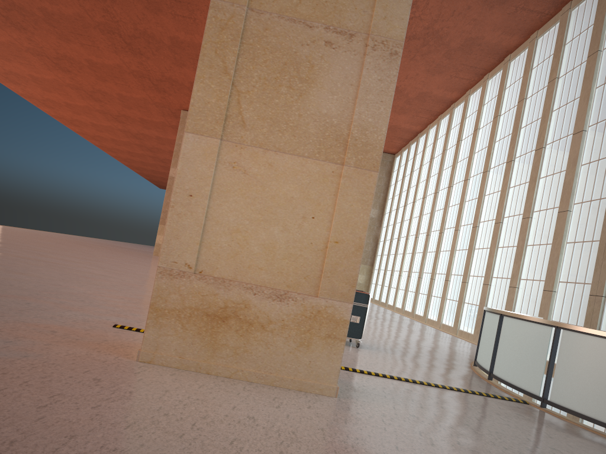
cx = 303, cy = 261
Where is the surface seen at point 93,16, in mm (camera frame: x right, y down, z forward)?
(-15654, -18312, 39187)

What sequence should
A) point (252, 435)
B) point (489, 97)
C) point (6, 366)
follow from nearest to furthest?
point (252, 435) → point (6, 366) → point (489, 97)

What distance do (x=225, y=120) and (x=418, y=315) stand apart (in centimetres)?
3488

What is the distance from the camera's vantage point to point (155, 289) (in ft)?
25.8

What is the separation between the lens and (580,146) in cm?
2233

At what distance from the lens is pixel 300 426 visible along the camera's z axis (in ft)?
20.3

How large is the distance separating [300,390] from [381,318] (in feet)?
67.9

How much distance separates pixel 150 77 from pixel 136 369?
49730 millimetres

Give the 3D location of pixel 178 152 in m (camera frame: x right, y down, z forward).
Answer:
(-14.56, -12.69, 61.21)

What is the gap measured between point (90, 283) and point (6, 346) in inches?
418

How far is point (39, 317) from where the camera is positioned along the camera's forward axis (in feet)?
32.1

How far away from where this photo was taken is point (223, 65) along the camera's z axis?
793 cm

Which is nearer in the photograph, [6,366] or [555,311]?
[6,366]

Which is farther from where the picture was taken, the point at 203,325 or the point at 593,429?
the point at 593,429

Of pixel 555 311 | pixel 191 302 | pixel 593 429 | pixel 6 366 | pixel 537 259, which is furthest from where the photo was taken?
pixel 537 259

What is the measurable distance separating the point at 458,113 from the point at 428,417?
37.5 m

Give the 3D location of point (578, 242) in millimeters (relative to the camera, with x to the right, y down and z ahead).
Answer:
(11190, -758, 21271)

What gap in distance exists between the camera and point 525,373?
11.3 metres

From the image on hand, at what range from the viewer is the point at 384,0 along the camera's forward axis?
318 inches

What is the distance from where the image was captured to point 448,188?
39.3 meters

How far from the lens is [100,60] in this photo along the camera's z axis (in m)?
49.1

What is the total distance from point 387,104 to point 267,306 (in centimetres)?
361

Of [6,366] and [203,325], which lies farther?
[203,325]
